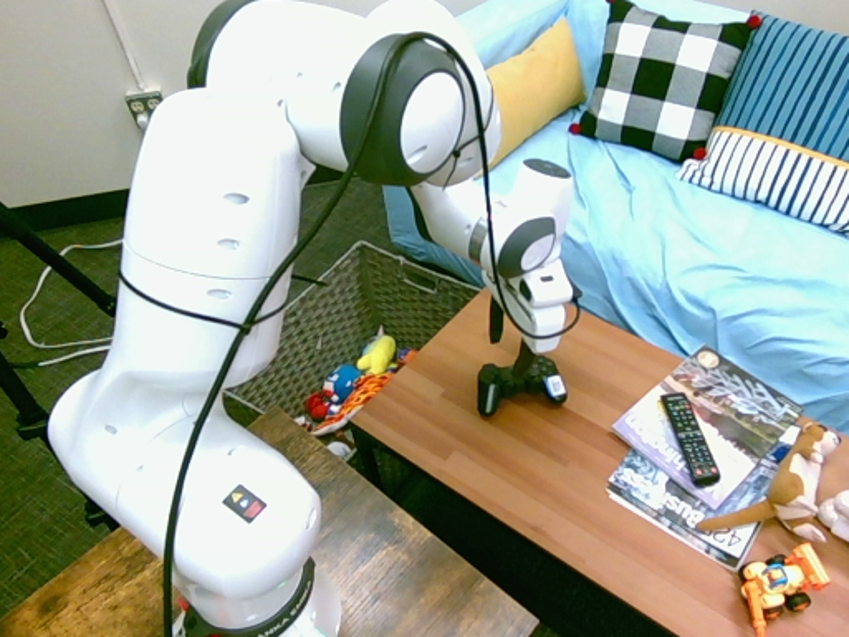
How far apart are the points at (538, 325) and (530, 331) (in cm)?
3.8
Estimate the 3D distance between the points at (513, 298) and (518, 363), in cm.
10.6
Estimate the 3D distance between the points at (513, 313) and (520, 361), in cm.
7.8
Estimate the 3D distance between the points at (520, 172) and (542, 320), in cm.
20.3
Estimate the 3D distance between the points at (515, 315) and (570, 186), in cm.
22.1
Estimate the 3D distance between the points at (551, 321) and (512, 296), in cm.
9.5
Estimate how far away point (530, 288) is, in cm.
89.6
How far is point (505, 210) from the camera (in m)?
0.807
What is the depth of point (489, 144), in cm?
61.1
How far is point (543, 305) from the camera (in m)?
0.897
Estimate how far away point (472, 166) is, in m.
0.617
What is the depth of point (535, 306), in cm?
89.6
